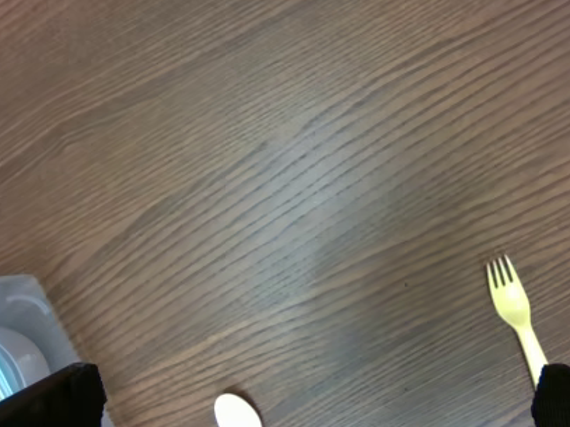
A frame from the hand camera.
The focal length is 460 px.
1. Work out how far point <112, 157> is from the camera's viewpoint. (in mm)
Depth: 395 mm.
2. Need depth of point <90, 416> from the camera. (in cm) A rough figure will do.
Its depth is about 9 cm.
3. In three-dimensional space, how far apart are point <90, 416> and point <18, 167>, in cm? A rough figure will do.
roughly 38 cm
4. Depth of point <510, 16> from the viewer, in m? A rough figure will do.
Approximately 0.35 m.
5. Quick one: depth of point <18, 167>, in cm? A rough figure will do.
41 cm or so.
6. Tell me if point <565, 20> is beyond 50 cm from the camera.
No.
